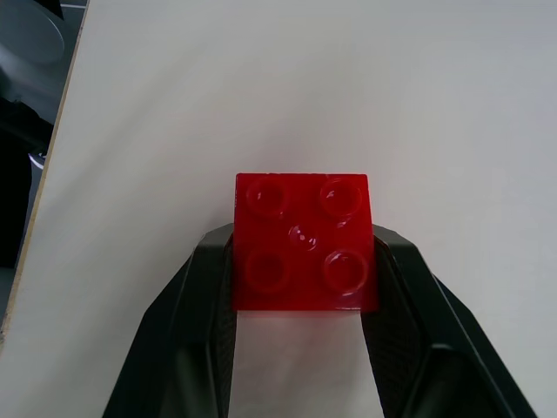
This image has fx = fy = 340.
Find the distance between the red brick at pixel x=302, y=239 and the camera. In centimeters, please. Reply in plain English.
Around 7.7 cm.
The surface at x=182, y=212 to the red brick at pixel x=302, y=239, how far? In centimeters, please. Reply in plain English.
5.0 cm
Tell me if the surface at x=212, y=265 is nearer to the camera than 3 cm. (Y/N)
N
